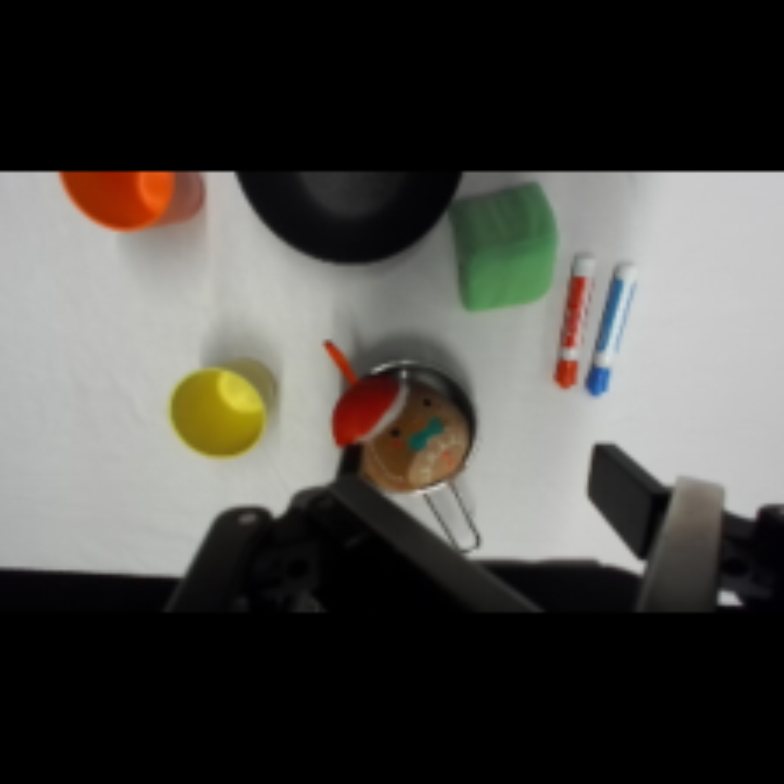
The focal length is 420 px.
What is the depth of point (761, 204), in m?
0.387
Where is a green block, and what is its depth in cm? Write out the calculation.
Location: (505, 246)
Edge pixels: (457, 253), (555, 240)
Span in pixels = sqrt((555 - 457)^2 + (253 - 240)^2) = 99 px
Physical span: about 8.0 cm
Distance from the camera = focal length * physical span / span in pixels = 420 * 8.0 / 99 = 33.9 cm
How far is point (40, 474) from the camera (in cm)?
44.9
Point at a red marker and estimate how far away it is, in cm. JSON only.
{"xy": [572, 323], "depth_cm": 40.3}
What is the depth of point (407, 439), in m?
0.370
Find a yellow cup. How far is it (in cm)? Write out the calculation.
Location: (218, 411)
Edge pixels: (173, 409), (267, 409)
Span in pixels = 267 - 173 = 94 px
Physical span: about 9.2 cm
Distance from the camera = focal length * physical span / span in pixels = 420 * 9.2 / 94 = 41.1 cm
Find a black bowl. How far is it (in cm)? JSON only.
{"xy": [351, 215], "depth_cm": 37.7}
